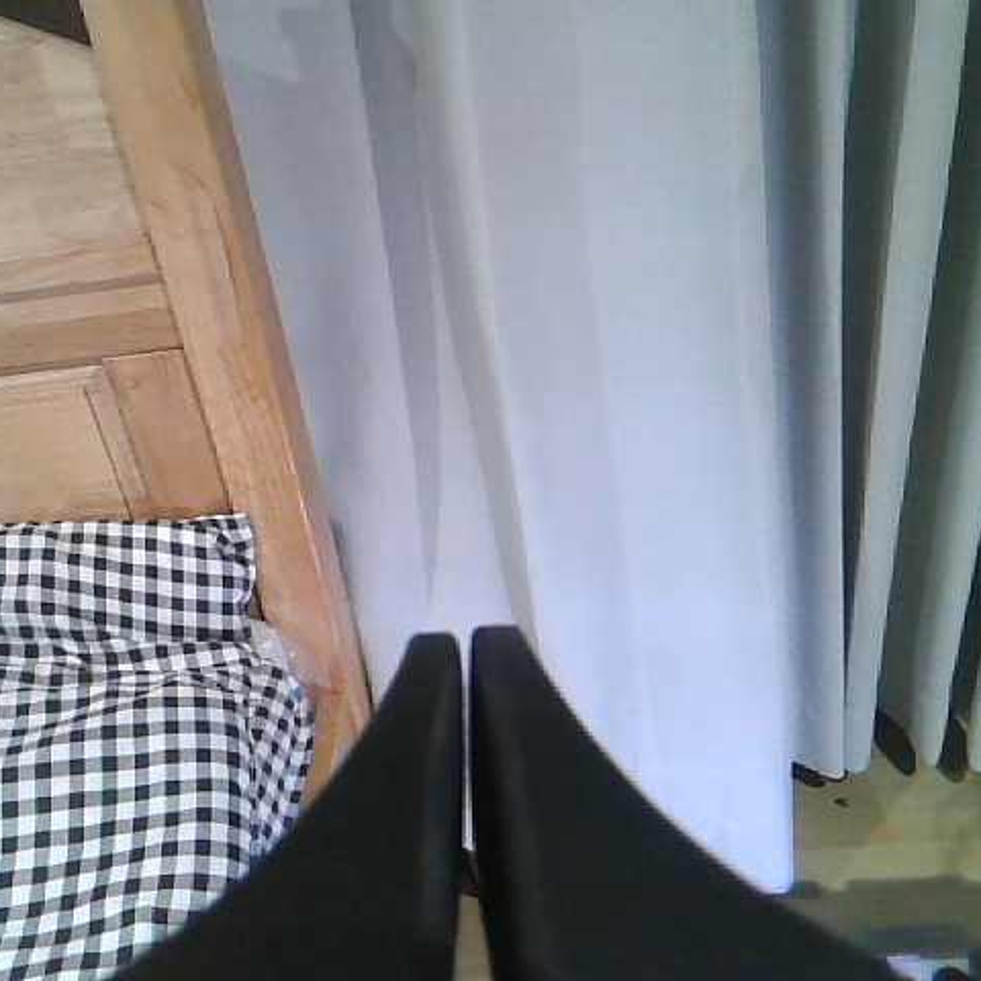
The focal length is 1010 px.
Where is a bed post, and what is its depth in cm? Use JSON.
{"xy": [158, 70], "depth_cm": 67.2}
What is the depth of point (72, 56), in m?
0.68
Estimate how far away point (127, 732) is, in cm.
69.0
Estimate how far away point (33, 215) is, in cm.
72.4
